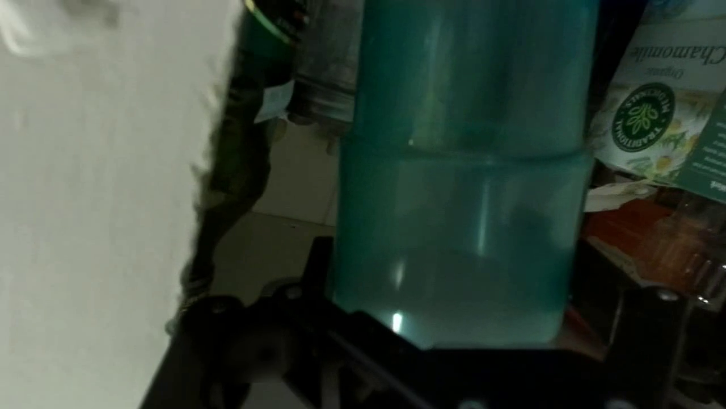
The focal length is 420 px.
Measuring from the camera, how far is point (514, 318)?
0.427 feet

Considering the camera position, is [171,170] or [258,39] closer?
[171,170]

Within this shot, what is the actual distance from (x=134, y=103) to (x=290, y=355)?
7.5cm

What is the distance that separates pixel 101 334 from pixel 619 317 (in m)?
0.121

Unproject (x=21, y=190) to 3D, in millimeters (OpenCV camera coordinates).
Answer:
(-67, -3, 81)

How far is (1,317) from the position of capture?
90 mm

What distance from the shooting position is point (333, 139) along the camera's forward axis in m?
0.404

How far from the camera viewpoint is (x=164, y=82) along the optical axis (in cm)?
8.0

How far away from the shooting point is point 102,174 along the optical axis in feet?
0.275

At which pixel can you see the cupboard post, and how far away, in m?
(102, 199), 0.086 m

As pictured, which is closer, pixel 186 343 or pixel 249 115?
pixel 186 343

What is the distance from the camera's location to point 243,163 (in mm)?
166

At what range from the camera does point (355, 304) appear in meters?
0.134

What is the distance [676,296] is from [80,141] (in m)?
0.149

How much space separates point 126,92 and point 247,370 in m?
0.075

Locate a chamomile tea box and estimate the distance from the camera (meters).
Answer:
[641,102], 0.244 meters

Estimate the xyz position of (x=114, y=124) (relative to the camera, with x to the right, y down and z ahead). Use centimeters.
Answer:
(-4.9, -1.6, 8.1)

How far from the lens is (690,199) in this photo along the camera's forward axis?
0.288 meters

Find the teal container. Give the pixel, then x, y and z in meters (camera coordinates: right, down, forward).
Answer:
[465,199], at (0.030, -0.002, 0.124)
